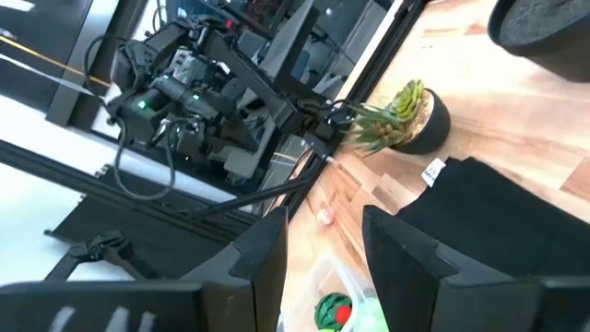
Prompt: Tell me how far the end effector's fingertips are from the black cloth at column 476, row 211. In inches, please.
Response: 11.7 inches

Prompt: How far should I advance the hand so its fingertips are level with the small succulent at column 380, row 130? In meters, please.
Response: 0.323 meters

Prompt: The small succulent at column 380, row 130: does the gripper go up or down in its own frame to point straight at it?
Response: Down

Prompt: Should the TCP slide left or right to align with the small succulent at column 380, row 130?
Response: Right

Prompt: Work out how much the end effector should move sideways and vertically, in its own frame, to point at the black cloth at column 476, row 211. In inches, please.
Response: Right 7.4 inches and down 4.4 inches

